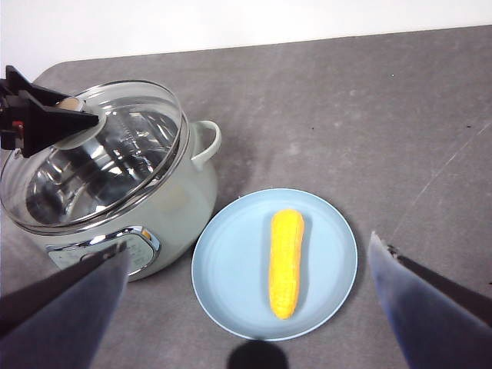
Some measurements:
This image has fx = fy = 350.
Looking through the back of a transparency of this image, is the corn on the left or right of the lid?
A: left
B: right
A

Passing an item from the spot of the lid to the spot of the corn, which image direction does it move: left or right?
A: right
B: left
A

